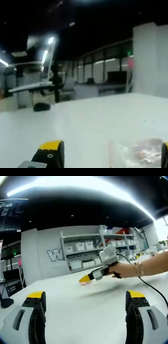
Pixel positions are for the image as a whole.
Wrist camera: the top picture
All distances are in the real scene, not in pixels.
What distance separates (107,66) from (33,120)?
170.83 inches

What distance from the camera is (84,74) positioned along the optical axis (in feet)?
18.543

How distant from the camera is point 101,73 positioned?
4.662m

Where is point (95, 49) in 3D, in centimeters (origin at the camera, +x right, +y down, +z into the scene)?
(50.3, -179.4, 487.0)

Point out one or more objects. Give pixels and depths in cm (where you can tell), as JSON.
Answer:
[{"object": "clear resealable bag", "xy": [135, 153]}, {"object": "white table", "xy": [85, 122], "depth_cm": 32.0}]

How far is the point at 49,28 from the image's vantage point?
559 millimetres

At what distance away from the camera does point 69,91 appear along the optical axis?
3.094 m

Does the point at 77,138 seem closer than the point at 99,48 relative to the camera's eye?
Yes

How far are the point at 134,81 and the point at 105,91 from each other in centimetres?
101.0

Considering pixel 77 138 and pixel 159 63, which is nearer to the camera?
pixel 77 138

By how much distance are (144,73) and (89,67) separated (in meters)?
3.340

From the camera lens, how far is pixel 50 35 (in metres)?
0.553

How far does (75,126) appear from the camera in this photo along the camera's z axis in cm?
29.4

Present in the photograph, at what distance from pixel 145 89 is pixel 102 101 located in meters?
2.278

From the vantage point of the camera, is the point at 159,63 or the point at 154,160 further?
the point at 159,63

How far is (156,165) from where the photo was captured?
0.089 meters

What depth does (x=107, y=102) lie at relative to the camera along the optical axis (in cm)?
58.5

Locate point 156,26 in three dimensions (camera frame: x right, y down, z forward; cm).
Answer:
(193.2, -185.2, 197.4)
